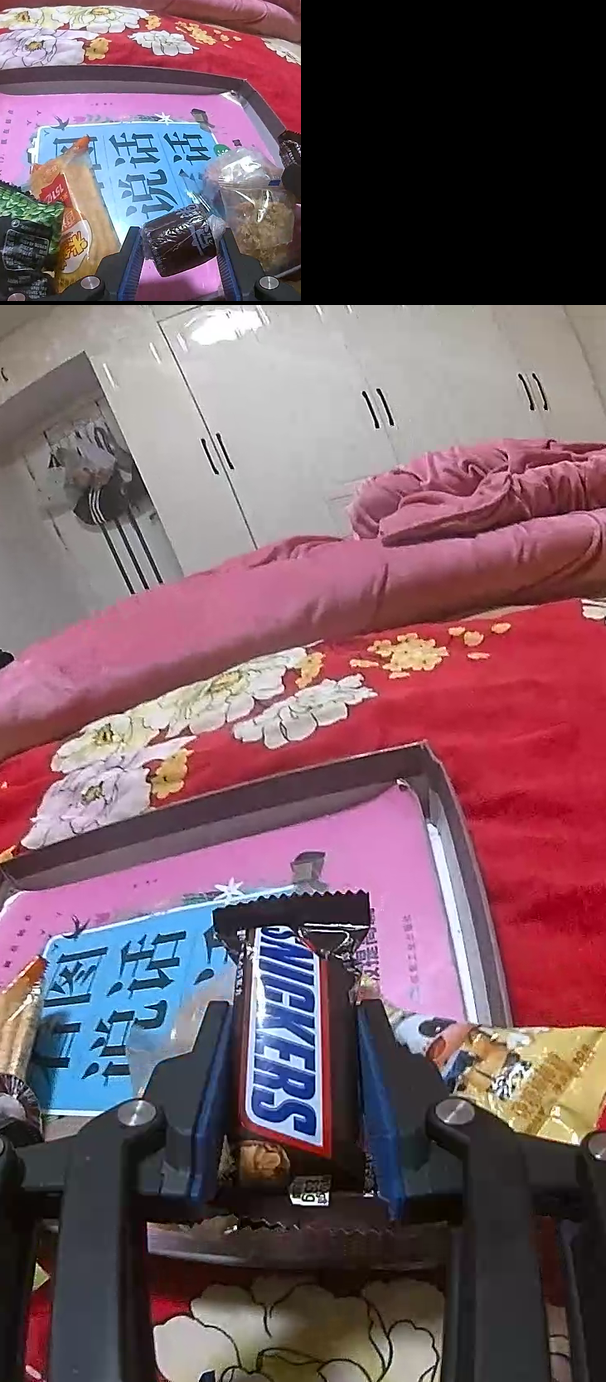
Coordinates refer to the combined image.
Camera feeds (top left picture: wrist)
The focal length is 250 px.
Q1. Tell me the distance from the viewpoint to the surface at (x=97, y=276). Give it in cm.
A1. 8.3

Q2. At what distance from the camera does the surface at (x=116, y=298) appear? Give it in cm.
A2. 7.2

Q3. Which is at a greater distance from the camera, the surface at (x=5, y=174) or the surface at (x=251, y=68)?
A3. surface at (x=251, y=68)

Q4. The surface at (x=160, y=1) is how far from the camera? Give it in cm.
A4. 53.7

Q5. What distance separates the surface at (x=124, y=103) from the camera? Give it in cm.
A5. 26.2

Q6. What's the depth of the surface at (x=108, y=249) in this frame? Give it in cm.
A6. 12.6

